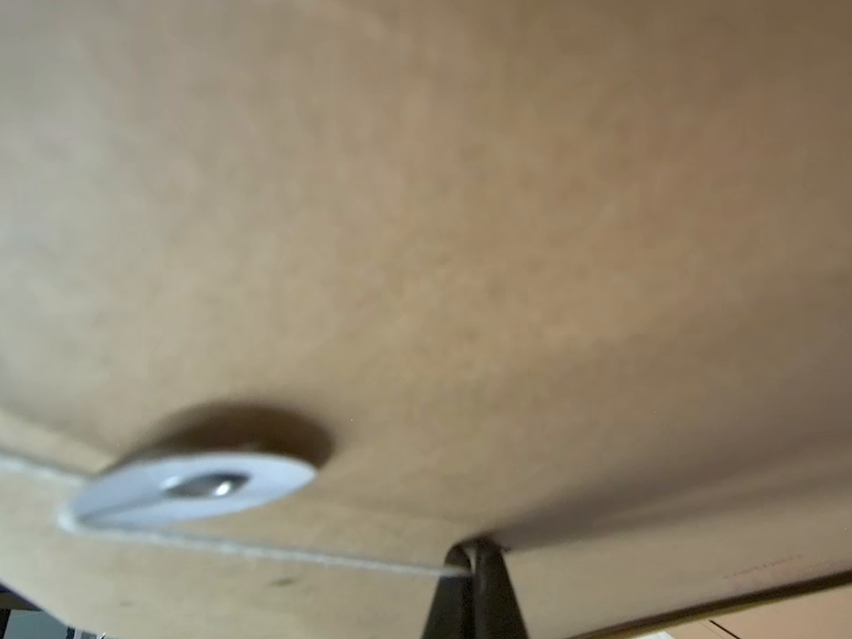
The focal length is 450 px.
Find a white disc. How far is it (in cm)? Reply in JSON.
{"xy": [169, 489], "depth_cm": 5.9}
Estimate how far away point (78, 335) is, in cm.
4.4
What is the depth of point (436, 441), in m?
0.066
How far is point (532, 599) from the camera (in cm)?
12.3
